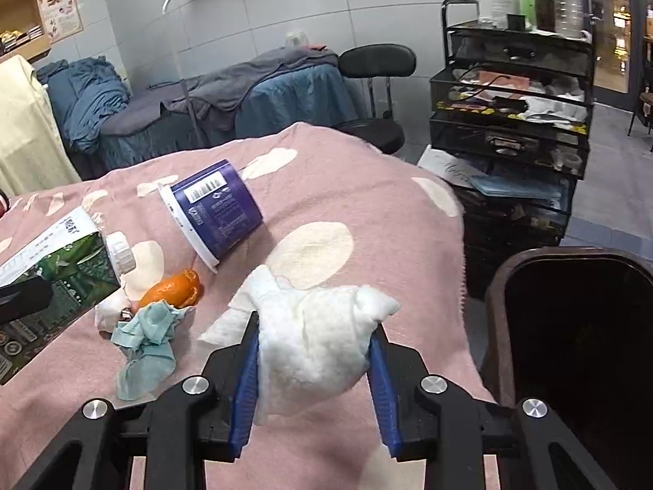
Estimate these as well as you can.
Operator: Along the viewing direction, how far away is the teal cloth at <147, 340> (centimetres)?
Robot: ~22.8 centimetres.
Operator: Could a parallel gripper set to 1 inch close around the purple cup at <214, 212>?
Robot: No.
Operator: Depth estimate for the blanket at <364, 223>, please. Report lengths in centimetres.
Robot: ~27.4 centimetres.
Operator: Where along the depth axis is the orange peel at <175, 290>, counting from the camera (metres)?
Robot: ~0.289 metres.
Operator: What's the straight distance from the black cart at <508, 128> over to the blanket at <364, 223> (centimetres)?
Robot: ~46.9 centimetres.
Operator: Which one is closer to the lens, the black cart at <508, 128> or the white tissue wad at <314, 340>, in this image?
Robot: The white tissue wad.
